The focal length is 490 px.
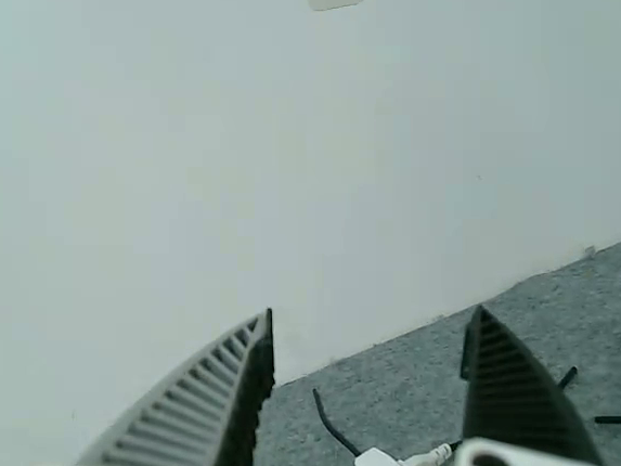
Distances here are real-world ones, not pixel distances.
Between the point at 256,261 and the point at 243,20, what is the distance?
21.3 cm

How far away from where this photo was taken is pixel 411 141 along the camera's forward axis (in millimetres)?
472

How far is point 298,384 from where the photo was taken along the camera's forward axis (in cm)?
46.8

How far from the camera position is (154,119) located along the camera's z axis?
422 mm

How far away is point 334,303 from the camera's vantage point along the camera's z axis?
0.482 metres

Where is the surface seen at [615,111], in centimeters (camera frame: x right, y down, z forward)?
(32.0, -12.8, 50.9)

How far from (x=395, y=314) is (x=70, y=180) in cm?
32.4

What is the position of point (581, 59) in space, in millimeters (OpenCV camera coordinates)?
(275, -176, 493)

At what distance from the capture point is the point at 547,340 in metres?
0.407

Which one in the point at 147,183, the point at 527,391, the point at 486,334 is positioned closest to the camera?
the point at 527,391

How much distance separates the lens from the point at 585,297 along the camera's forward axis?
1.476 feet

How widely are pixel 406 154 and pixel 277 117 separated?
0.425 ft

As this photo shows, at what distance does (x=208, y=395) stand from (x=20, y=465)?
0.459 m

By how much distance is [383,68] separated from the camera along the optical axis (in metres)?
0.457

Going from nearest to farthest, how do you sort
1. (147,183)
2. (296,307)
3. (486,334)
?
1. (486,334)
2. (147,183)
3. (296,307)

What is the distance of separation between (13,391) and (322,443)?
274 millimetres

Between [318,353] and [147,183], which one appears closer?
[147,183]

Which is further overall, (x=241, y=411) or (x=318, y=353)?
(x=318, y=353)

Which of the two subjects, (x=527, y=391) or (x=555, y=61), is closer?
(x=527, y=391)

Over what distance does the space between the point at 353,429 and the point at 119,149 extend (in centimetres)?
30.0

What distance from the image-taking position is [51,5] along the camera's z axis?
395 mm

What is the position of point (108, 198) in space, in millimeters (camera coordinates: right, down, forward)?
(-172, -29, 424)

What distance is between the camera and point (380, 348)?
482 mm
